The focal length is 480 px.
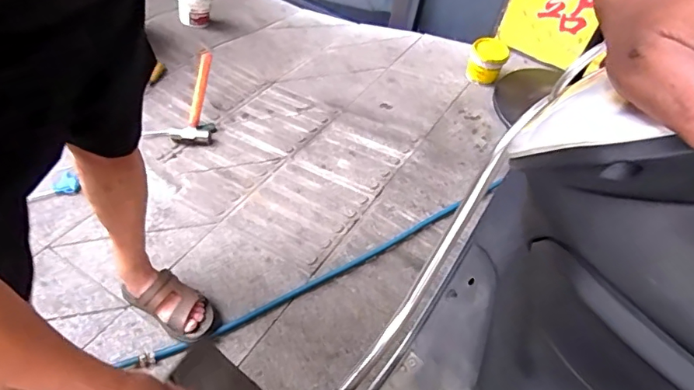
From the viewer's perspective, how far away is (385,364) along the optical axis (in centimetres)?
66.6

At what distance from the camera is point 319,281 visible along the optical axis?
113.2cm

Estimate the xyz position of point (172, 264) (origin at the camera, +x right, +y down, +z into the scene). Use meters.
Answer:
(-0.420, 0.167, 1.164)

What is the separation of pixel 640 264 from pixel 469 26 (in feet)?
5.511

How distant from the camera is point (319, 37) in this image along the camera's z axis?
1867 millimetres

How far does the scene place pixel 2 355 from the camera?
1.269 feet

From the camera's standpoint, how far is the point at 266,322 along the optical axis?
3.483 ft

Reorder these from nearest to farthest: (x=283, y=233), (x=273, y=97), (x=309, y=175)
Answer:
1. (x=283, y=233)
2. (x=309, y=175)
3. (x=273, y=97)

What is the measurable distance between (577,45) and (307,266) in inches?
45.32

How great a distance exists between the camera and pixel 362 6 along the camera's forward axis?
2086mm

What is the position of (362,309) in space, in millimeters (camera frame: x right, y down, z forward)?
(35, 260, 1097)

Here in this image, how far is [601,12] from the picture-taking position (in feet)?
0.751

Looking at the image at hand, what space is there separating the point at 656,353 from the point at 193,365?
2.218ft

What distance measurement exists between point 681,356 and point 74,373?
48.1cm

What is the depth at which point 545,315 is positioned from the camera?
1.316ft

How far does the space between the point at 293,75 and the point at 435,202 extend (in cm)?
72.6

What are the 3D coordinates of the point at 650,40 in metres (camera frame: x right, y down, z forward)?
(0.110, -0.056, 0.175)

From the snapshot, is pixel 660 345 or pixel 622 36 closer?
pixel 622 36

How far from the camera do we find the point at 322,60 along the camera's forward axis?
5.852 ft

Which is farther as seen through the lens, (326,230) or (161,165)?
(161,165)

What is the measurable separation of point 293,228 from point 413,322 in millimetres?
600

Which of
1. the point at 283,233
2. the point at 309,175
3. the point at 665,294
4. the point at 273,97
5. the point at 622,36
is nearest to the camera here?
the point at 622,36
